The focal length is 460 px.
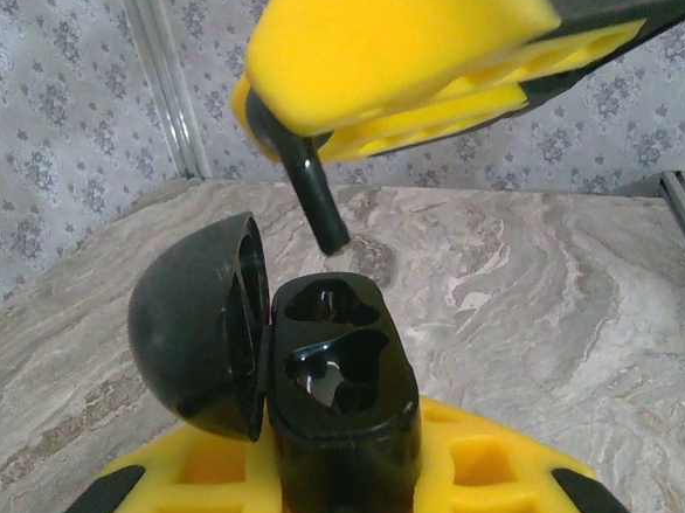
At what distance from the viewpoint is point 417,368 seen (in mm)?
369

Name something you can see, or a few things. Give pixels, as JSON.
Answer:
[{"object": "black charging case", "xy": [340, 401]}]

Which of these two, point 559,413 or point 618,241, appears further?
point 618,241

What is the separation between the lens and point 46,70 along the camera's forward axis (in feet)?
1.846

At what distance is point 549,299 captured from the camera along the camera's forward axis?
1.372ft

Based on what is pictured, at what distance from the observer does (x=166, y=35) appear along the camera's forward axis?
27.62 inches

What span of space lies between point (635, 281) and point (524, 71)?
431 mm

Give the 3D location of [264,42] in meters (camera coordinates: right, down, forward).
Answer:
(-0.011, -0.031, 0.065)

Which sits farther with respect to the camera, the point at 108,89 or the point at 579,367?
the point at 108,89

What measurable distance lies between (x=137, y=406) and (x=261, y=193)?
37.3 centimetres

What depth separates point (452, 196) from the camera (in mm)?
599

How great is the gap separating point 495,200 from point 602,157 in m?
0.172

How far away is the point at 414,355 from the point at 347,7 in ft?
1.132

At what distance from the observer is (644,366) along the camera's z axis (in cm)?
34.5

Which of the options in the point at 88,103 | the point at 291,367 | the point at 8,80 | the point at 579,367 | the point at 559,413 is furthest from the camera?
the point at 88,103

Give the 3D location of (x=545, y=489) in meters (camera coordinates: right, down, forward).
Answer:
(0.025, 0.029, 0.056)

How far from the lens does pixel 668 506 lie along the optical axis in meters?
0.264

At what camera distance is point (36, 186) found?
56.3 cm
